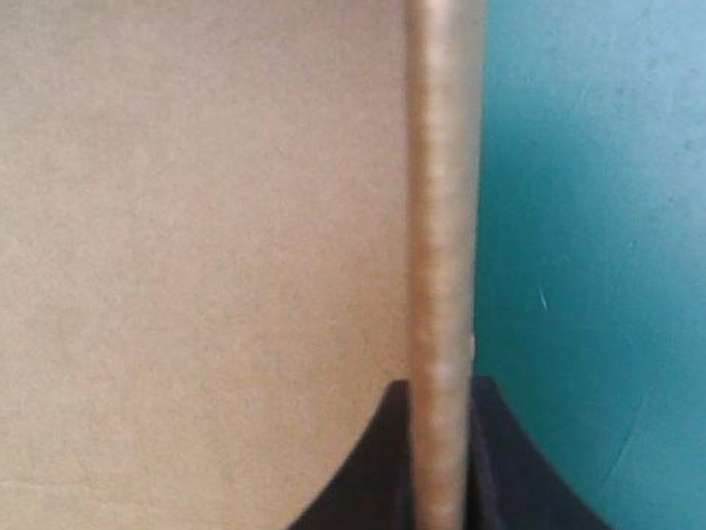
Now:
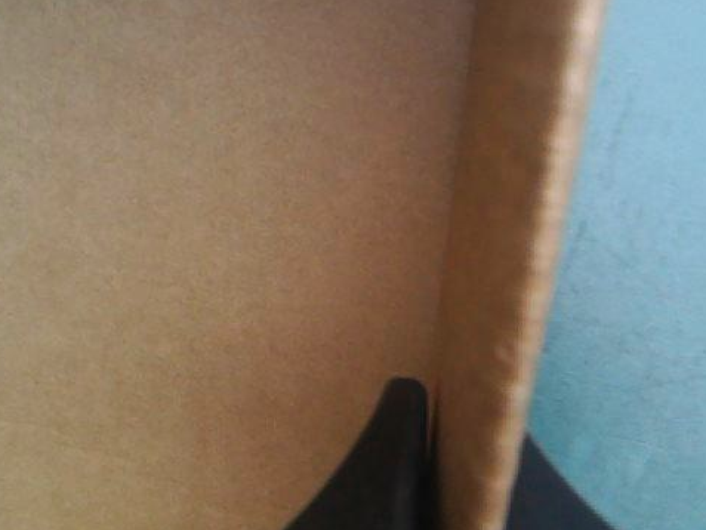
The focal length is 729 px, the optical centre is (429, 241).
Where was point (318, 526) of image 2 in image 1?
on the gripper
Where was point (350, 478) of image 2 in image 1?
on the gripper
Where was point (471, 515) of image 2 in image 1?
on the gripper
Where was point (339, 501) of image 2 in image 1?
on the gripper
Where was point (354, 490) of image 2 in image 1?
on the gripper
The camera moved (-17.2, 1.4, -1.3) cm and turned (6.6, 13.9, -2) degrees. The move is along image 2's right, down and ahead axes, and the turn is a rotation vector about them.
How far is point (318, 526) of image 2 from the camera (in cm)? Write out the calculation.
Same point in image 1: it moves with the camera, so can't triangulate
Depth by eye ≈ 7.7 cm
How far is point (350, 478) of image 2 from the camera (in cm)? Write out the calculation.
Same point in image 1: it moves with the camera, so can't triangulate
Depth by eye ≈ 8.8 cm
